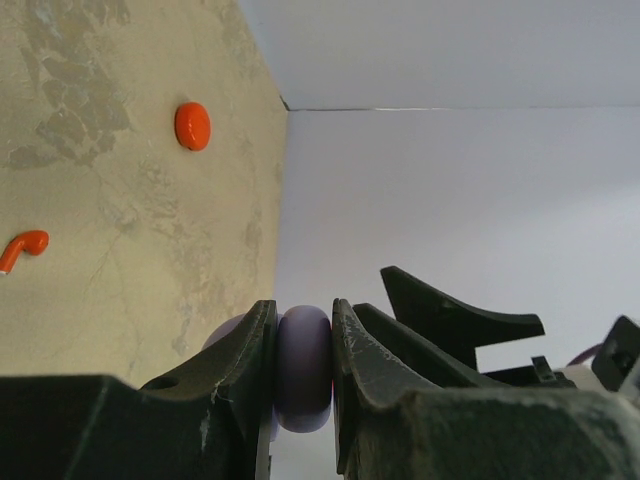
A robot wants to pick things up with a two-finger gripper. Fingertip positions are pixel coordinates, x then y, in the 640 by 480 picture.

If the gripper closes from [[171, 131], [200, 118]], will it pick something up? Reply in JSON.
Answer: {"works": true}

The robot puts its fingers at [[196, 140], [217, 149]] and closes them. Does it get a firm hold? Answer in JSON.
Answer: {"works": false, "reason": "finger_hits_object"}

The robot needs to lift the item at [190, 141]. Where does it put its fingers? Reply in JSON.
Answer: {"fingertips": [[184, 92], [190, 160]]}

